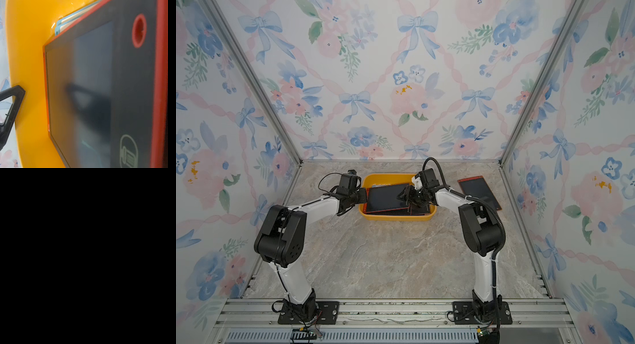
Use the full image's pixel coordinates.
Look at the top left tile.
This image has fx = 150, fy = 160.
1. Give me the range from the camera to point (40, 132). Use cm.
26.0 centimeters.
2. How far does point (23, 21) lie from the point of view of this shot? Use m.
0.215 meters, roughly.
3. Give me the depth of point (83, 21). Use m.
About 0.121 meters.
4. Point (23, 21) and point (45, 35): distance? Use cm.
The distance is about 3.5 centimeters.
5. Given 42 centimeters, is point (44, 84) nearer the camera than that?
Yes
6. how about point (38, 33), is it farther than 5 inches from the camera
Yes
